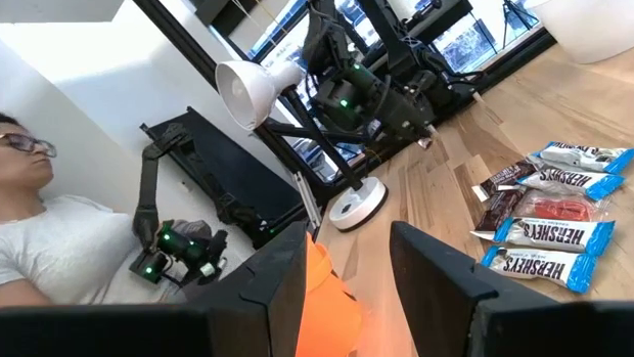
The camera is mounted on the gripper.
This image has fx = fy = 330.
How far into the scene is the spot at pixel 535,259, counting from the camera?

About 27.9 cm

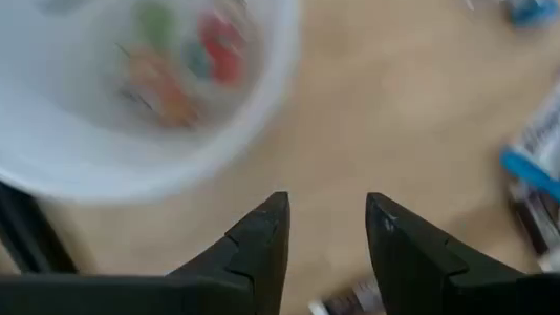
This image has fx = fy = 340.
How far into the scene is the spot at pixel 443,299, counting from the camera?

About 6.0 cm

